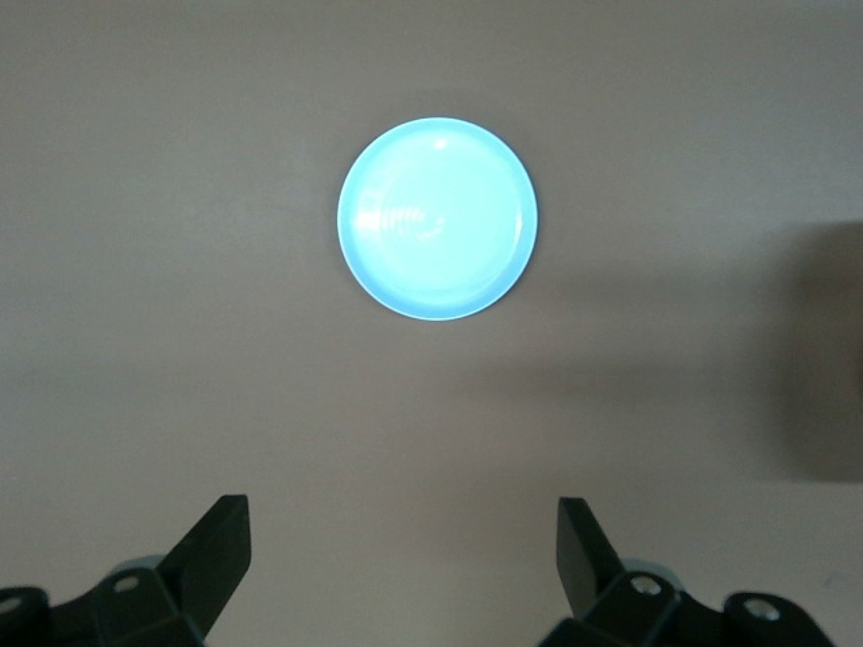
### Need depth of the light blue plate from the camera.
Relative to the camera, the light blue plate sits at a depth of 494 mm.

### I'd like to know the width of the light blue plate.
The real width of the light blue plate is roughly 184 mm.

